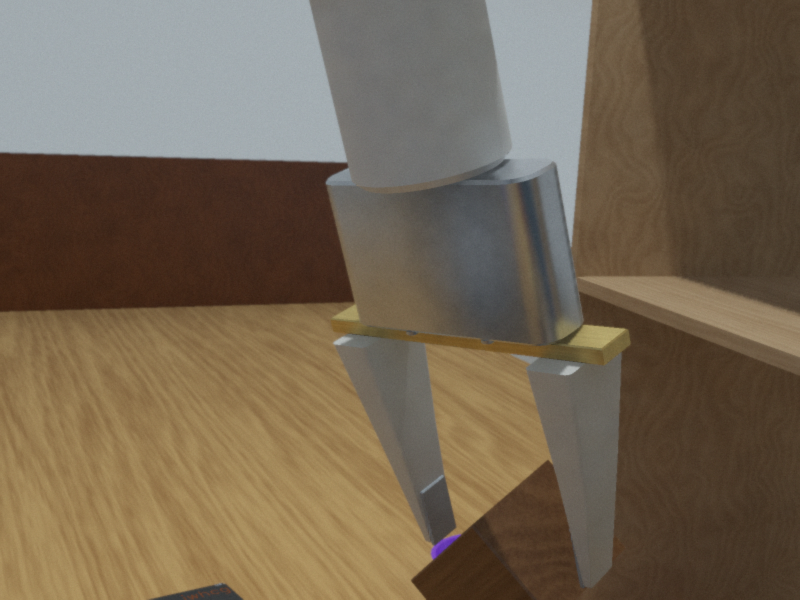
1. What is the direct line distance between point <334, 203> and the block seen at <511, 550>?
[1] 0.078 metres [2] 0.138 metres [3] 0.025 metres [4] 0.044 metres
[2] 0.138 metres
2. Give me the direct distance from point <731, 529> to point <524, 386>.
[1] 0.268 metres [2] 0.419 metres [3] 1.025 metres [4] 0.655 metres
[4] 0.655 metres
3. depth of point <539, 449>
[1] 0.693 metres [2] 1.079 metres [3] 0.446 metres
[2] 1.079 metres
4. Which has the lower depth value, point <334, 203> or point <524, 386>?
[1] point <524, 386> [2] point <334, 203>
[2] point <334, 203>
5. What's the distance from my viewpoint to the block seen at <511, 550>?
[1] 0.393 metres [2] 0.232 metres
[1] 0.393 metres
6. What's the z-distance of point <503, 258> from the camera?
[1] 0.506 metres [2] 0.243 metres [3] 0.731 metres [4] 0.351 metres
[4] 0.351 metres
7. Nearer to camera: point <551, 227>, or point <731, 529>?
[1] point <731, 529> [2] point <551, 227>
[2] point <551, 227>
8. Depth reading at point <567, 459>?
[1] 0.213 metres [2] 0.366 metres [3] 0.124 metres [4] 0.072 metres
[2] 0.366 metres
